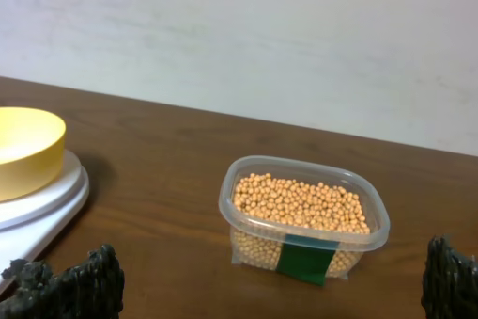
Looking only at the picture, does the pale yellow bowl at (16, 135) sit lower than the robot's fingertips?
no
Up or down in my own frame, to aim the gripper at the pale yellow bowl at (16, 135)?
down
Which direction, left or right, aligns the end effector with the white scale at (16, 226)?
left
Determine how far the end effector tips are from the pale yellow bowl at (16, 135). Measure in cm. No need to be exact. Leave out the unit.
35
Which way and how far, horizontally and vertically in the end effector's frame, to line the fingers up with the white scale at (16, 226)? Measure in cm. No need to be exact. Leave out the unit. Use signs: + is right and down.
[-22, 9]
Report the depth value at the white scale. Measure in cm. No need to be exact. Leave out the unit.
27
